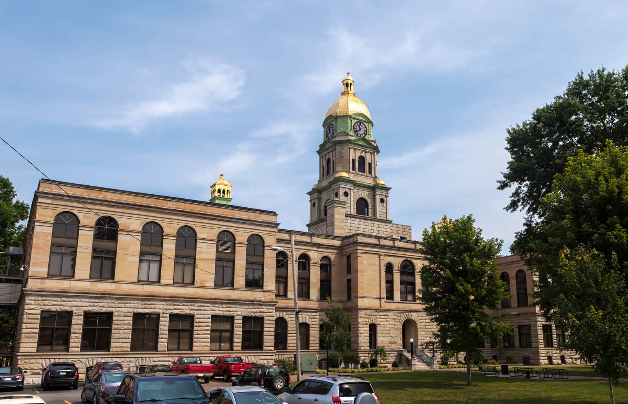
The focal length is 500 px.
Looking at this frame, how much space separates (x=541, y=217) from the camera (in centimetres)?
3834

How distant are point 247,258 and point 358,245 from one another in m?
13.2

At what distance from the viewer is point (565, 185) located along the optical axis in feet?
88.8

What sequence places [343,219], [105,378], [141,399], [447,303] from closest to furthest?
[141,399] → [105,378] → [447,303] → [343,219]

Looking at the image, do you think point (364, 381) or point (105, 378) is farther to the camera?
point (105, 378)

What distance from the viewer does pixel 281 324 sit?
168 ft

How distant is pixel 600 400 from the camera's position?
80.2 feet

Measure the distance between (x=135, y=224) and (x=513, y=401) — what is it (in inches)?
1238

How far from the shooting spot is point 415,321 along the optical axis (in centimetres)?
5669

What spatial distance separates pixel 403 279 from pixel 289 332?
14.8m

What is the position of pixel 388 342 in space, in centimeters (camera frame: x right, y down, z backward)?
(799, 1502, -5391)

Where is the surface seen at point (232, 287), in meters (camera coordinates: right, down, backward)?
(-7.37, 7.75, -45.66)

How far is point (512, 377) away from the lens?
39375mm

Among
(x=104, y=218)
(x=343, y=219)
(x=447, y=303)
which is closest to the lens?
(x=447, y=303)

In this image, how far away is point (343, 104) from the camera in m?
76.6

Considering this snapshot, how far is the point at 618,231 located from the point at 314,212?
55220 millimetres

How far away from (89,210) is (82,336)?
9.86 metres

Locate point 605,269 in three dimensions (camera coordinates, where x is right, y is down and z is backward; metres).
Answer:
(13.18, 3.07, -22.78)

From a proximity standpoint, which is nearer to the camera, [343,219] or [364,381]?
[364,381]

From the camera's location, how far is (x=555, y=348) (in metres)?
58.4

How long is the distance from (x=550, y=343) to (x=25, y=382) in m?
52.9

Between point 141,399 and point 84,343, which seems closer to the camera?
point 141,399

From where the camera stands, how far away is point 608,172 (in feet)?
80.4
